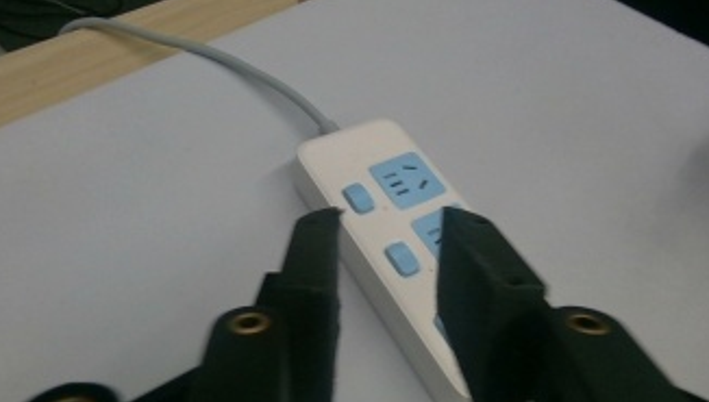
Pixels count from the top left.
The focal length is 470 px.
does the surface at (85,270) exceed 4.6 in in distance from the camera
Yes

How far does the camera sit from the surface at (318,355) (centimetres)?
7.7 cm

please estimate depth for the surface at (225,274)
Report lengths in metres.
0.248 m

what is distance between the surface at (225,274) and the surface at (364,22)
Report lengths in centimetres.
26.4 cm

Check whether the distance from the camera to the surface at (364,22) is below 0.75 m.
Yes

